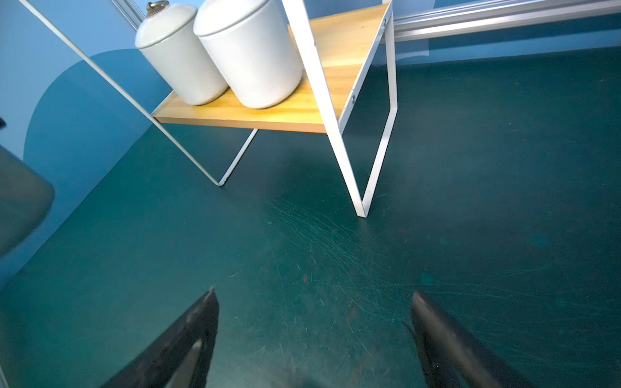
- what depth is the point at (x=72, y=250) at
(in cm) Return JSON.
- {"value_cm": 48.1}
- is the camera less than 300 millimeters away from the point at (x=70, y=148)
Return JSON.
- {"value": false}
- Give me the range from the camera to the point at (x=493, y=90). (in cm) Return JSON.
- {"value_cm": 34.9}
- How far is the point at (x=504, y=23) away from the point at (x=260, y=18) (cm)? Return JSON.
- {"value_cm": 38.6}
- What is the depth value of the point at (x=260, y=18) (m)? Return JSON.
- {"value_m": 0.172}
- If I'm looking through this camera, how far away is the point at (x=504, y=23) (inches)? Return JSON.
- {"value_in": 12.7}
